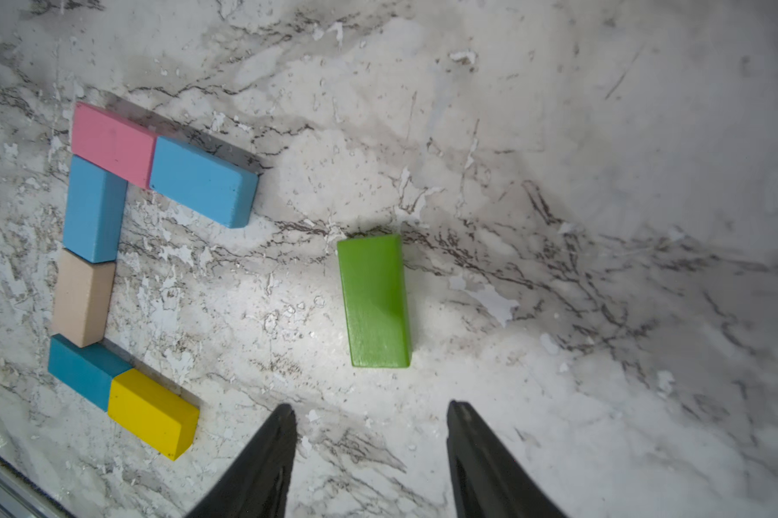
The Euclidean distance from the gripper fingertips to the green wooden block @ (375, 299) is 2.1 inches.
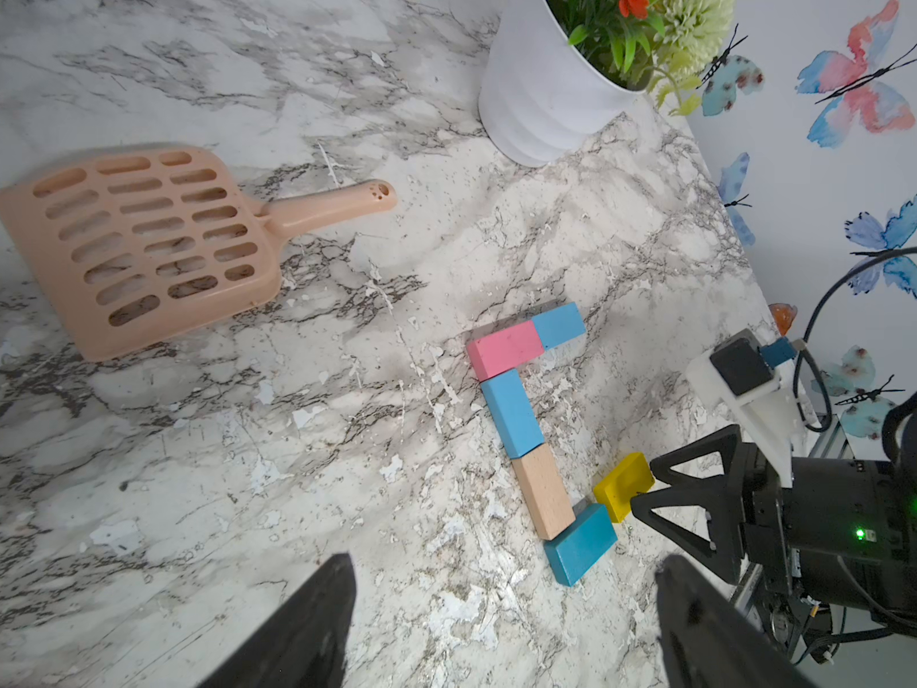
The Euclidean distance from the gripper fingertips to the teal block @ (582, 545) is 8.8 inches.
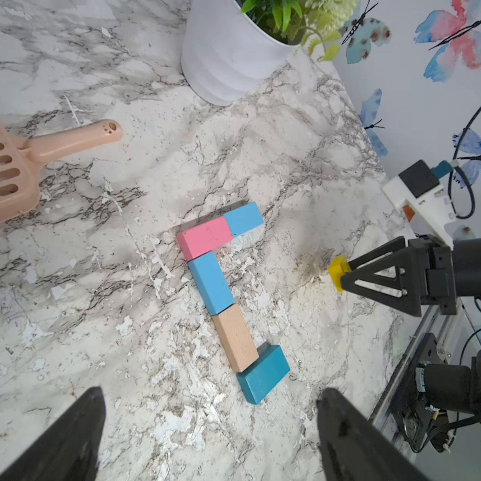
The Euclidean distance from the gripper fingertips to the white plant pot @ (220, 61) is 12.7 inches.
